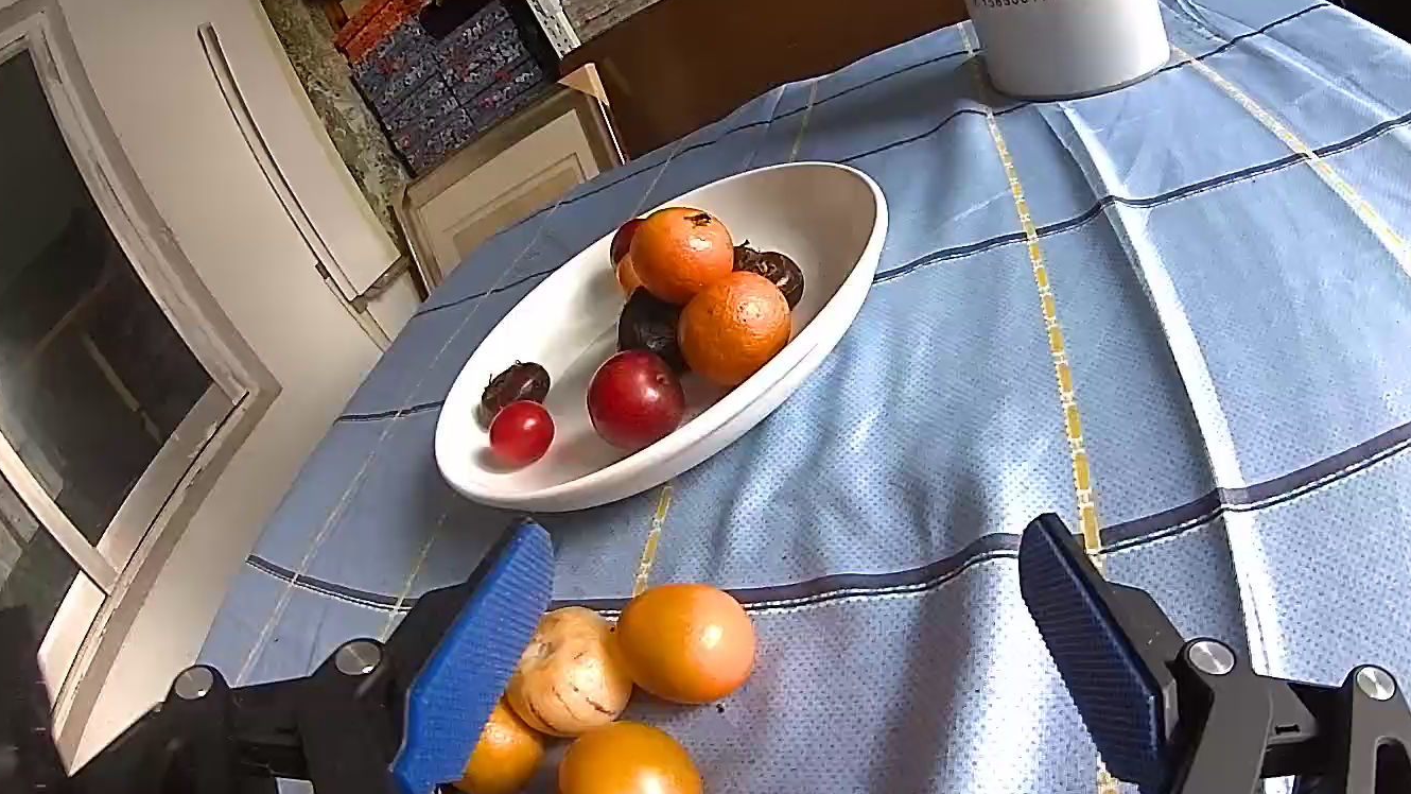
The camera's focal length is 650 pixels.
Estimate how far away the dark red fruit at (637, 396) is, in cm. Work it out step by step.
True size ≈ 3.8 cm
Edge pixels: (590, 419), (676, 377)
Size in the image = √((676 - 590)² + (419 - 377)²) = 96 px
Distance = focal length · true size / size in the image = 650 · 3.8 / 96 = 25.7 cm
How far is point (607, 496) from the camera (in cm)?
22.5
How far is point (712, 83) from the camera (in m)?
1.21
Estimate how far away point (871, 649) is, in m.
0.17
